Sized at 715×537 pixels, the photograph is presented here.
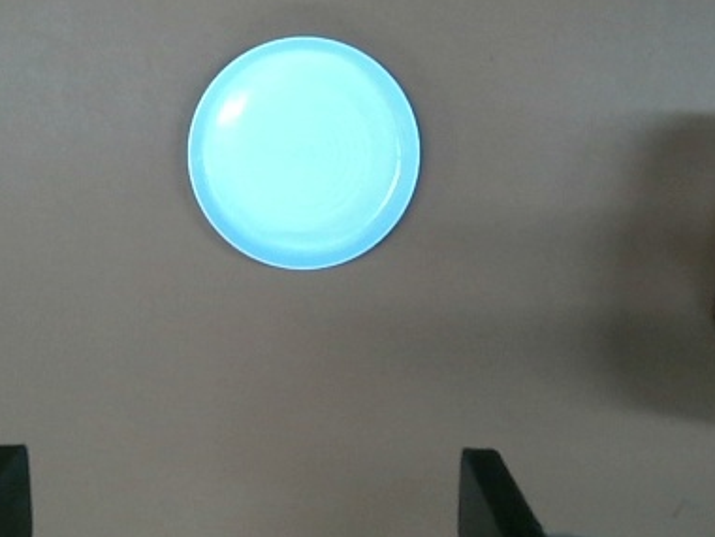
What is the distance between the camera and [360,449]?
0.64 metres

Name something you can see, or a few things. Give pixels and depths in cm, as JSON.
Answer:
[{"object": "empty light blue plate", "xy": [305, 151], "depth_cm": 59.1}]

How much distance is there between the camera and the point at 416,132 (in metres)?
0.59

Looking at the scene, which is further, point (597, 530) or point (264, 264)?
point (597, 530)

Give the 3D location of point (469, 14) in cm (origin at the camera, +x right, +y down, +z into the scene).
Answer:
(9.1, -20.7, 59.0)

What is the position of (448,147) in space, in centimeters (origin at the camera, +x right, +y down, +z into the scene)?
(7.4, -10.0, 60.7)

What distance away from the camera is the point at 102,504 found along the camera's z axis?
0.63 m

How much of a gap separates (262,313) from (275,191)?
104 mm

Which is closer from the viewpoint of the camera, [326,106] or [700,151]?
[326,106]

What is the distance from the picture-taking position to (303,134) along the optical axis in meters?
0.59

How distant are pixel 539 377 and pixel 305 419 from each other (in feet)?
0.66

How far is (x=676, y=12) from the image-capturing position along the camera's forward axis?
60.4 centimetres

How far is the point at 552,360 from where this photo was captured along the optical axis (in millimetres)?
644

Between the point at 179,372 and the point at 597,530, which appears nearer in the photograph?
the point at 179,372

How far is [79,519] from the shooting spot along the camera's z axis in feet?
2.07

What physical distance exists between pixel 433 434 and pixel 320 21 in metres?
0.36

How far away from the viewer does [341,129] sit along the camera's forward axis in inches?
23.25

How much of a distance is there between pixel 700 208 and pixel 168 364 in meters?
0.47
